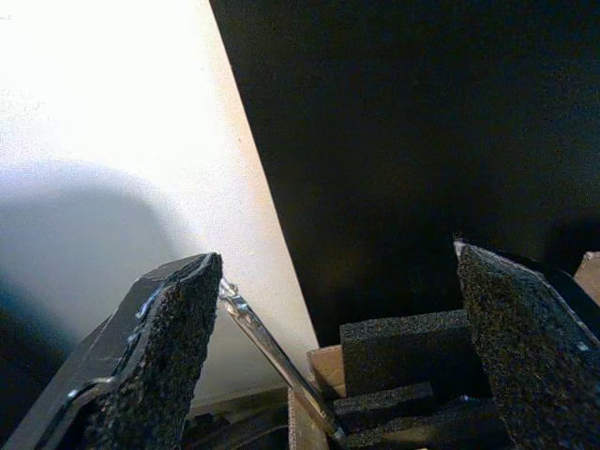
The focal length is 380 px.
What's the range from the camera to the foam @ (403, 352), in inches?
16.0 in, roughly.
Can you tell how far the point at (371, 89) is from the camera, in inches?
About 9.6 in from the camera.
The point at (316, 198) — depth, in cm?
Somewhere near 30.1 cm.
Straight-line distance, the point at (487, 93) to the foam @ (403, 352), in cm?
It's about 27.1 cm.
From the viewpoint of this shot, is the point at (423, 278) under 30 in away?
yes
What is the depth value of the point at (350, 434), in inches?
Close to 17.5 in.
